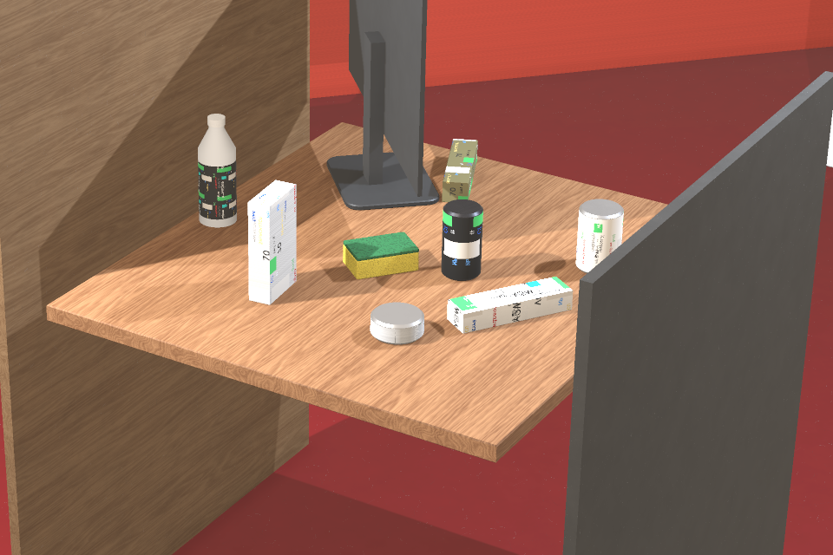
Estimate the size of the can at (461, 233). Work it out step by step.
Actual size ≈ 13.3 cm
Edge pixels: (460, 280), (463, 200)
Size in pixels = sqrt((463 - 460)^2 + (280 - 200)^2) = 80 px
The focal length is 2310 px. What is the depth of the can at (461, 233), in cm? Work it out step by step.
Depth = focal length * actual size / size in pixels = 2310 * 13.3 / 80 = 384.0 cm
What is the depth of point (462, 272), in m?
3.811
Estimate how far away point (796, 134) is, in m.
3.754
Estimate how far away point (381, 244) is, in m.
3.844
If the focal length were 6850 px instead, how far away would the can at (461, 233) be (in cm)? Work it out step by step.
Depth = focal length * actual size / size in pixels = 6850 * 13.3 / 80 = 1138.8 cm
